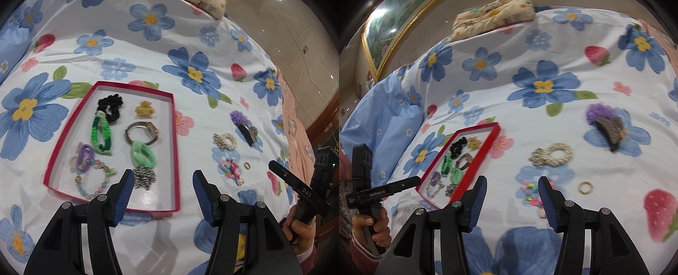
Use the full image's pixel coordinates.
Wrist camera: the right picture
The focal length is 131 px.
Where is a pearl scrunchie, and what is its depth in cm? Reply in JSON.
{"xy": [553, 157], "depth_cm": 25.2}
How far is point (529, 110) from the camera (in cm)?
39.5
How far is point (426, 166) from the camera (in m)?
0.43
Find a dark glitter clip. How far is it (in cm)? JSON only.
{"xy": [611, 131], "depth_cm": 20.6}
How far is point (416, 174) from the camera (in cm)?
40.9
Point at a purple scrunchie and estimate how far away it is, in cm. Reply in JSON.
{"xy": [596, 111], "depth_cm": 26.5}
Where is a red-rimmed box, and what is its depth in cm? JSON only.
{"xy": [476, 155], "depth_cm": 30.9}
